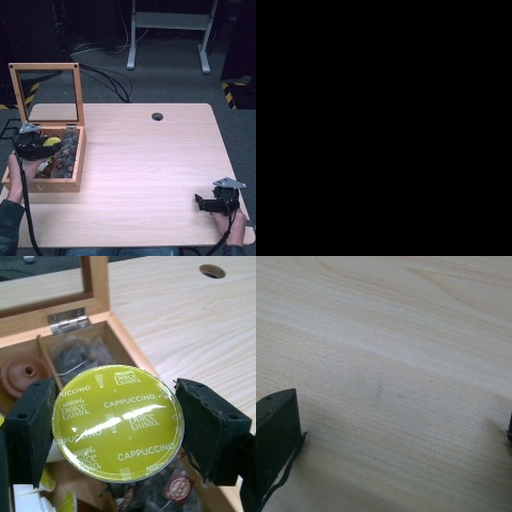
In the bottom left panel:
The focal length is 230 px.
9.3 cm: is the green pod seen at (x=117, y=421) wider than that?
no
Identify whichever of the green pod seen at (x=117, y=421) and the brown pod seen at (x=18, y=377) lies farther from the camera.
the brown pod
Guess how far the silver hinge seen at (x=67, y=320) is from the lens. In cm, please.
22.5 cm
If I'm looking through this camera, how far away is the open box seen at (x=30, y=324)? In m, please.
0.214 m
